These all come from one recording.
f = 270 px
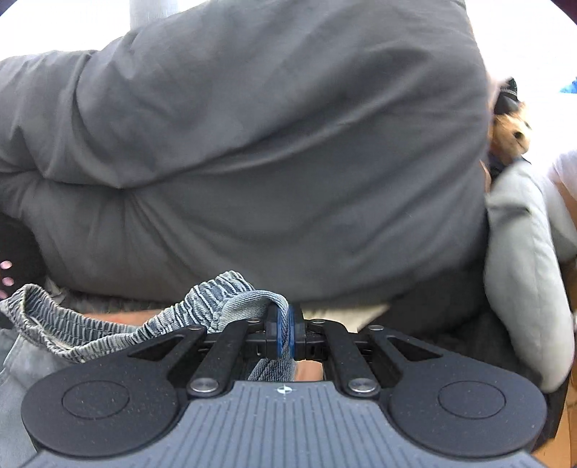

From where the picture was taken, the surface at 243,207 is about 27.3 cm away.
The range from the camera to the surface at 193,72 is 21.8 cm.
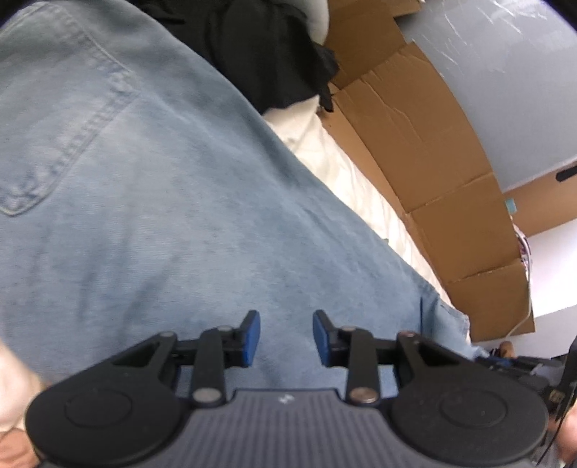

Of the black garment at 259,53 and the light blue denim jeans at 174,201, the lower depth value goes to the light blue denim jeans.
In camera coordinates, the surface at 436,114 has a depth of 40.5 cm.
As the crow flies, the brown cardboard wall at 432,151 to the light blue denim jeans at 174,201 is 49.1 cm.
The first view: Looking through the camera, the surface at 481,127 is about 21.9 cm away.
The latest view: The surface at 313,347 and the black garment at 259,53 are 27.9 cm apart.
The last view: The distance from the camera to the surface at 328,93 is 40.7 cm.
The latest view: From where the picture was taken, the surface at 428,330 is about 38.8 cm away.
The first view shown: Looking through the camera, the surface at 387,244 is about 25.8 cm away.
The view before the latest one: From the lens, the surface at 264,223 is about 27.8 cm away.
